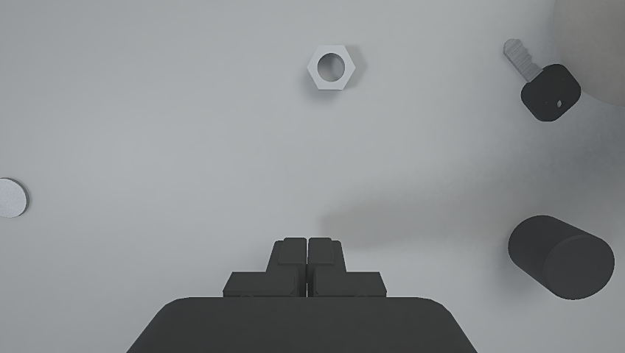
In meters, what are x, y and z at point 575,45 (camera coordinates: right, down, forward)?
(0.116, -0.058, 0.146)

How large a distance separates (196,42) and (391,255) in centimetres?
14.7

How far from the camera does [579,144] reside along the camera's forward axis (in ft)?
0.55

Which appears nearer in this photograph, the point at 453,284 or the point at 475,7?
the point at 475,7

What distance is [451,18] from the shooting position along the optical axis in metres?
0.15

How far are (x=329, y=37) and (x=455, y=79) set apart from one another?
0.06 meters

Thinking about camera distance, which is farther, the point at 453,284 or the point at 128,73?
the point at 453,284

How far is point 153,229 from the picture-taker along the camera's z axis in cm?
17.6

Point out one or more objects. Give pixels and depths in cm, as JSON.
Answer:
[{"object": "key", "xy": [542, 84], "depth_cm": 15.8}, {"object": "coin", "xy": [12, 198], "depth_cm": 17.1}, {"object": "cylinder", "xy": [561, 257], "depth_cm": 14.7}, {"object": "nut", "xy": [337, 54], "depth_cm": 14.9}]

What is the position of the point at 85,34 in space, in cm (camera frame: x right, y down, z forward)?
(-10.8, -6.8, 15.7)

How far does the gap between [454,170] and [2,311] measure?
0.26 metres

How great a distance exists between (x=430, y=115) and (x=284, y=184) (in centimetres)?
8.1

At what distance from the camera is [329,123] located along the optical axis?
0.17 m

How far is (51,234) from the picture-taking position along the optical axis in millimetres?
177

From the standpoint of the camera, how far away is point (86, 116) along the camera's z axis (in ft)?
0.54

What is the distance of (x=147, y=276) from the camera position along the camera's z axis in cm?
18.2

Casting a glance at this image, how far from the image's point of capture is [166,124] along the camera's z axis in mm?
165
